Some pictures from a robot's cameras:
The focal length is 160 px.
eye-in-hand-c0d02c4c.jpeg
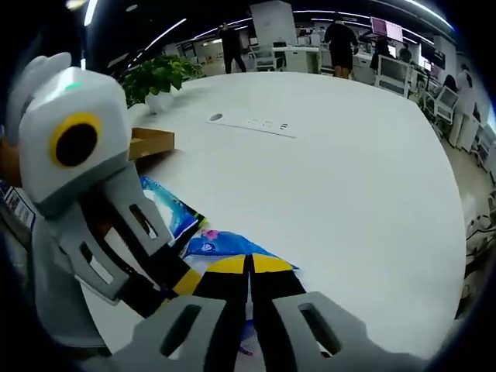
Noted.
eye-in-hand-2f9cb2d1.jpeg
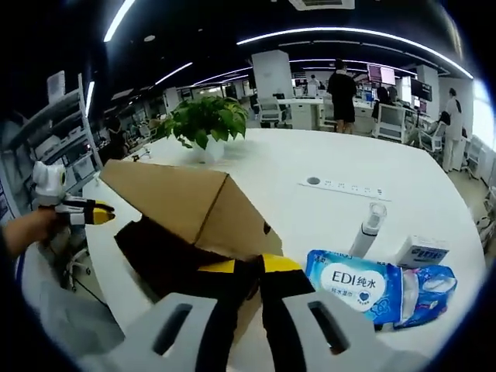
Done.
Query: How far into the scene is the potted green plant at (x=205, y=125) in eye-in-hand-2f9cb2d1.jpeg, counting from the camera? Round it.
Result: 0.58m
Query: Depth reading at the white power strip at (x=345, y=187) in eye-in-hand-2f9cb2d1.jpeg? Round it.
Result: 0.41m
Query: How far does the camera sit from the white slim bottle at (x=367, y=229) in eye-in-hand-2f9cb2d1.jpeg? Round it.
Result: 0.18m
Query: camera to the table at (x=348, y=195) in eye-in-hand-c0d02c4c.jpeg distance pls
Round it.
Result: 0.20m
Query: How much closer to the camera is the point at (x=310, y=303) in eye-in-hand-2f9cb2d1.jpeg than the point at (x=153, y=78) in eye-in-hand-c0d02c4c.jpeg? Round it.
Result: 0.46m
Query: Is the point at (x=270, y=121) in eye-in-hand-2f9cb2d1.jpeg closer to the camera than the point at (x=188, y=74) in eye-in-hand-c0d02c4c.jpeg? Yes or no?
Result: no
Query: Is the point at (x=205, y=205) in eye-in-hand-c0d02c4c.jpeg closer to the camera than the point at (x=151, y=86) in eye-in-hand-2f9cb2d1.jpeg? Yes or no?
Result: yes
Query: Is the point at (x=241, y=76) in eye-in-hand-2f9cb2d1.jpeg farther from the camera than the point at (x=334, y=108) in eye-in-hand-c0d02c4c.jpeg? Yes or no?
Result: yes
